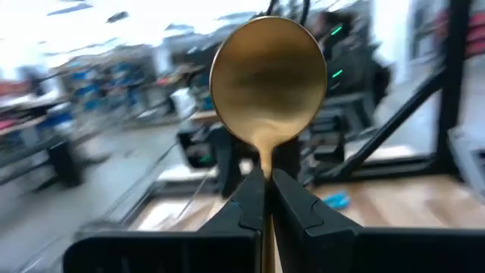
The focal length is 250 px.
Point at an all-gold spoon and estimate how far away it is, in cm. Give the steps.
Location: (267, 76)
Edges: (232, 133), (303, 27)
Size in the image = √((303 − 232)² + (133 − 27)²) = 128 px
Actual size ≈ 5.6 cm
Depth = focal length × actual size ÷ size in the image = 250 × 5.6 ÷ 128 = 10.9 cm
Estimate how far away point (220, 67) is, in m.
0.11
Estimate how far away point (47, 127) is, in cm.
358.8
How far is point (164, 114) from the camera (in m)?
4.97
